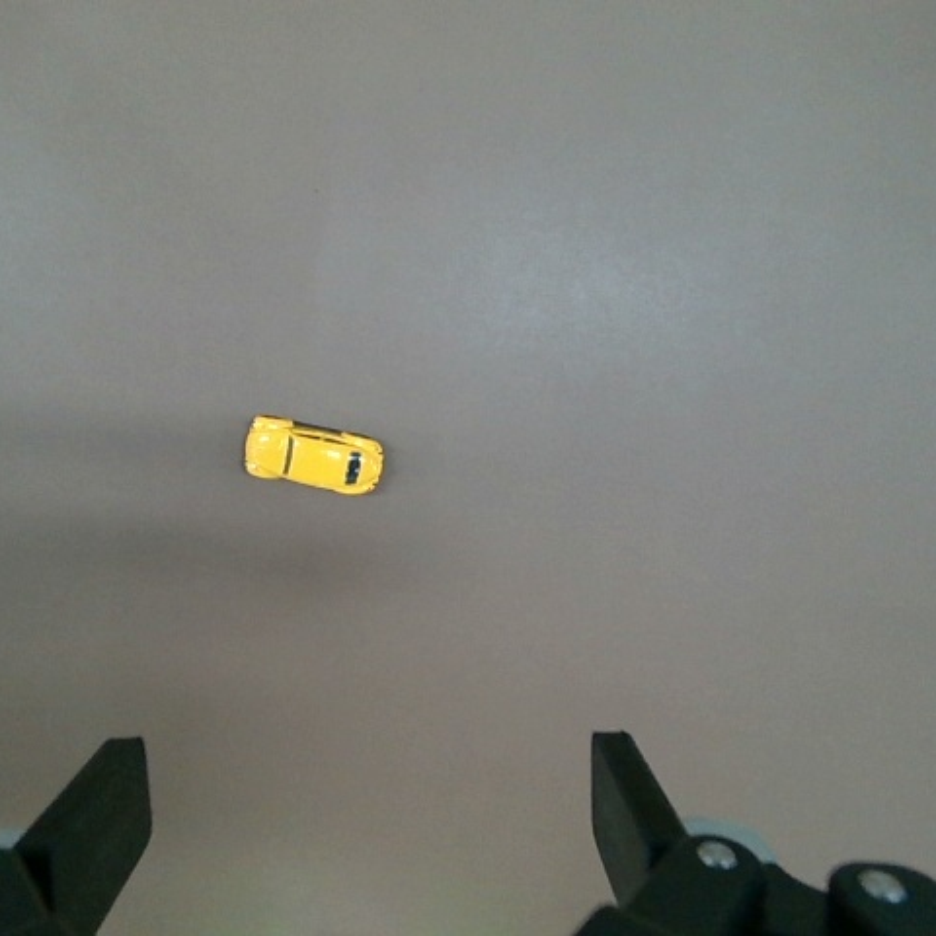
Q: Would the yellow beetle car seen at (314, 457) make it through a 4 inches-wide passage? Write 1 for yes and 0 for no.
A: 1
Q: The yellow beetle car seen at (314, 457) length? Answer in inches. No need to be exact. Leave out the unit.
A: 4
